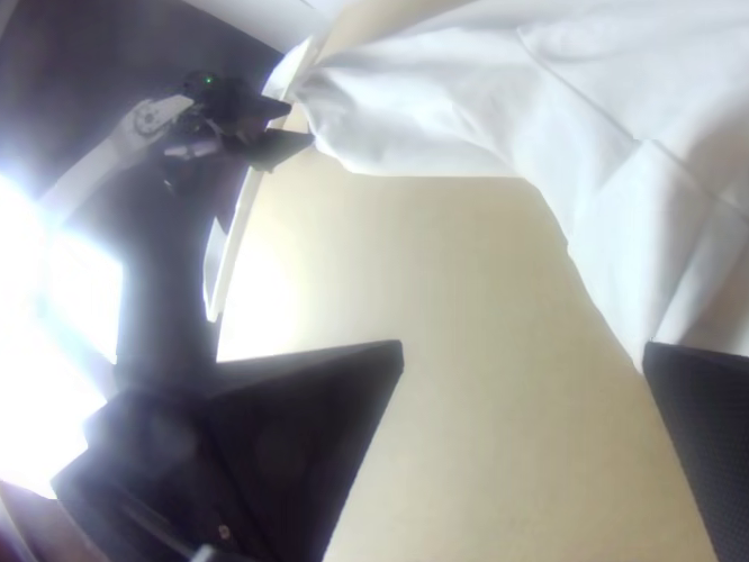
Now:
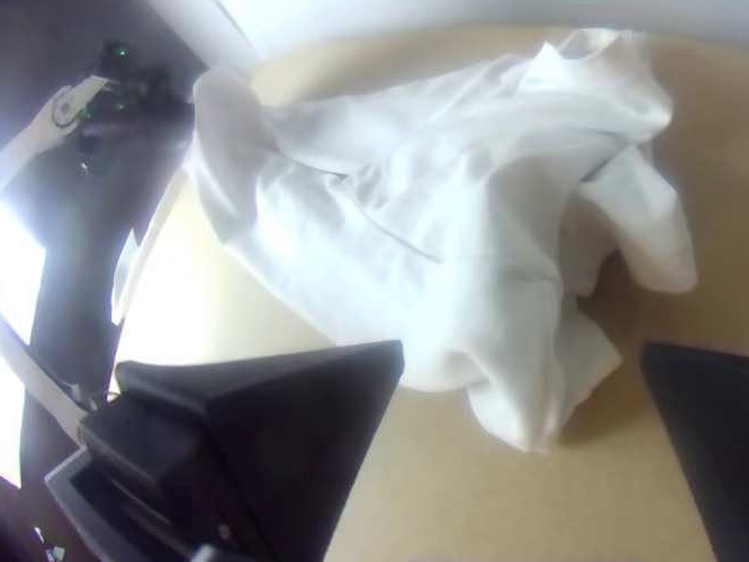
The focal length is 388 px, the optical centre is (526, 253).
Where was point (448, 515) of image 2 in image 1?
hidden
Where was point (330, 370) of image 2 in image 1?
on the gripper
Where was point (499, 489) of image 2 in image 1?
out of view
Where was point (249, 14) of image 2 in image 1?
out of view
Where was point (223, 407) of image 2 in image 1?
on the gripper
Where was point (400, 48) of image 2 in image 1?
out of view
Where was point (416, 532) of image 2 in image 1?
[698, 529]
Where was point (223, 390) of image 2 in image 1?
on the gripper
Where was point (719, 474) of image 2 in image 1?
on the gripper
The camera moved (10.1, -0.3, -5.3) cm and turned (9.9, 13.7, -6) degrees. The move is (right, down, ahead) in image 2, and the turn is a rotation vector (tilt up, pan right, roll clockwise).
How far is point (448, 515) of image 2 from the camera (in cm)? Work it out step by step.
In image 1: hidden, so can't triangulate
Depth by eye ≈ 18.0 cm
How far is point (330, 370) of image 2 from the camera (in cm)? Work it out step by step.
In image 1: it moves with the camera, so can't triangulate
Depth by eye ≈ 7.2 cm
